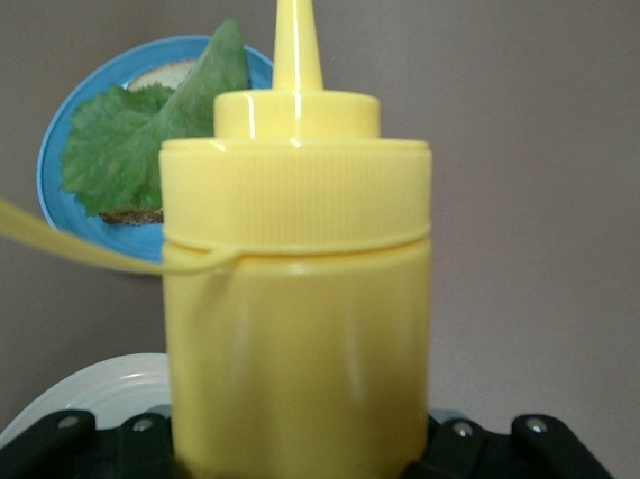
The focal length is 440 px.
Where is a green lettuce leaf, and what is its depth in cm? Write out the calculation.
Location: (119, 129)
Endpoints: (63, 188), (249, 82)
Size in the image = √((249 - 63)² + (188 - 82)²) = 214 px
True size ≈ 15.2 cm
Distance from the camera = focal length × true size / size in the image = 440 × 15.2 / 214 = 31.3 cm
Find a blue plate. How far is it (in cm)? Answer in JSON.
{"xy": [139, 241], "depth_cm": 30.8}
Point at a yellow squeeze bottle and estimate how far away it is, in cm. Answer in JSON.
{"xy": [299, 339], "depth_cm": 7.1}
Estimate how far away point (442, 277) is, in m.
0.290
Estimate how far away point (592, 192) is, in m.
0.304
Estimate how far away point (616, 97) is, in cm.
33.1
